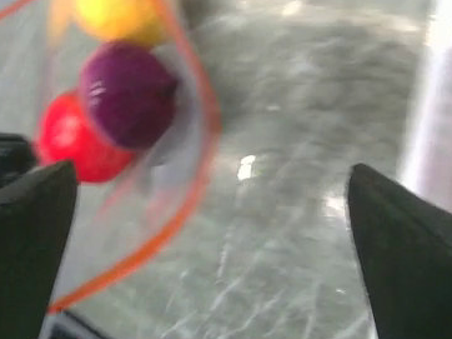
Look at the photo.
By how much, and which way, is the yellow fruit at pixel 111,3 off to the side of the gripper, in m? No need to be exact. left by 0.08 metres
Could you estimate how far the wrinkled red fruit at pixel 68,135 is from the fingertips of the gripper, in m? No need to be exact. 0.25 metres
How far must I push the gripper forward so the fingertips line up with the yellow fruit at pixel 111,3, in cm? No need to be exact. 21 centimetres
